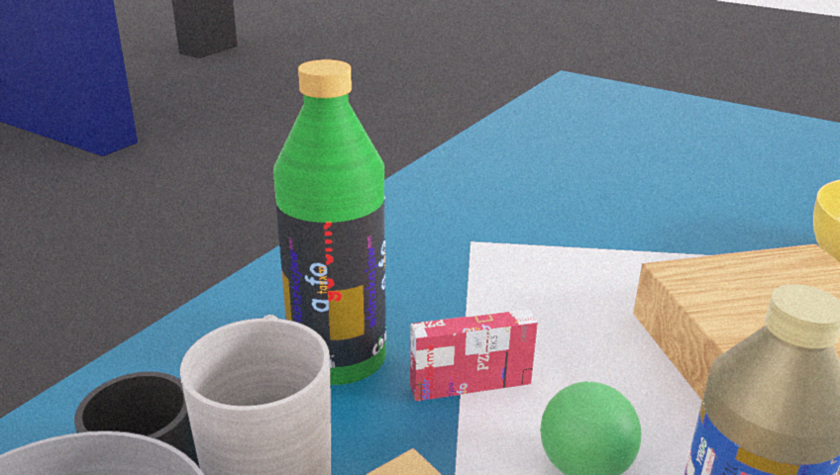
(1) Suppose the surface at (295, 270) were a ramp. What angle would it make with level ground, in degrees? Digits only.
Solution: 90
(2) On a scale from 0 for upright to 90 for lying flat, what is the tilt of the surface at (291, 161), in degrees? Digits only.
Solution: 27
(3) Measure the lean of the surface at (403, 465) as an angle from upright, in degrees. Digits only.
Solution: 90
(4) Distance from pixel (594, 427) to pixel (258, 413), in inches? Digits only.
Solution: 7.1
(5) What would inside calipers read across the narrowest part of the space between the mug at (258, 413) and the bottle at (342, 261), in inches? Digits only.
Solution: 1.2
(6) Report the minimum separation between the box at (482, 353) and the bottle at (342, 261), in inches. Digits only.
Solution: 1.1
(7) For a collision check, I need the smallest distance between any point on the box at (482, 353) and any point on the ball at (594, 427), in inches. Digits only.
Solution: 1.9
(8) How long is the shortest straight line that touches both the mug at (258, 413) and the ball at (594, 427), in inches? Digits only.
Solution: 4.7
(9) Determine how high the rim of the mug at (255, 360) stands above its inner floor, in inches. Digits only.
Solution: 3.5
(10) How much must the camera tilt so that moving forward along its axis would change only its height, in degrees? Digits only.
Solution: 61
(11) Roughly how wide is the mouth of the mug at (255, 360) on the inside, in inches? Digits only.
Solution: 2.7
